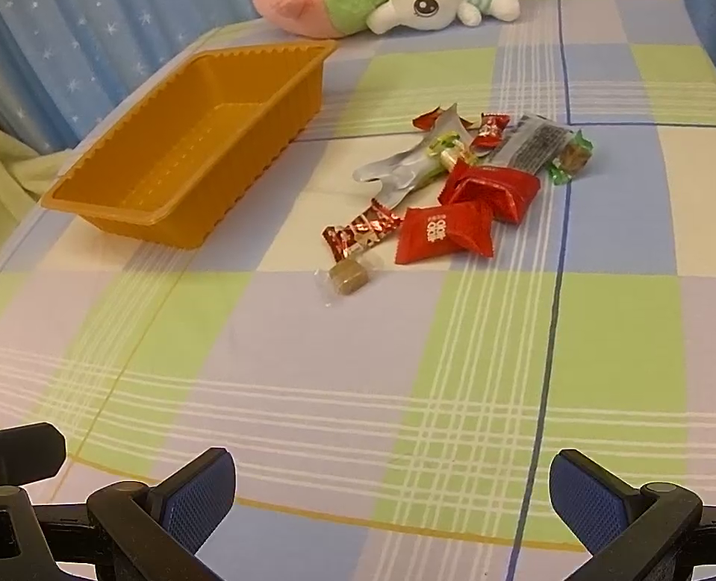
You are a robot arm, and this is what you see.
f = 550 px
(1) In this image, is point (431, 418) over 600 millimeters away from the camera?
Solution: No.
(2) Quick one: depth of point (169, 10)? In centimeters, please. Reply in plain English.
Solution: Looking through the camera, point (169, 10) is about 98 centimeters away.
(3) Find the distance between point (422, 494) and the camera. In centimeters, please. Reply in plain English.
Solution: Measured from the camera, point (422, 494) is 26 centimeters away.
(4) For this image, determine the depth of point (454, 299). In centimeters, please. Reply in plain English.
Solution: Looking through the camera, point (454, 299) is about 34 centimeters away.
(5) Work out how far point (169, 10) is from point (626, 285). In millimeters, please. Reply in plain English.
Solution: Taking depth into account, point (169, 10) and point (626, 285) are 1036 millimeters apart.
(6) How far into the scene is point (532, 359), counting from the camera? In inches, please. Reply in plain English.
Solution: Point (532, 359) is at a depth of 12 inches.
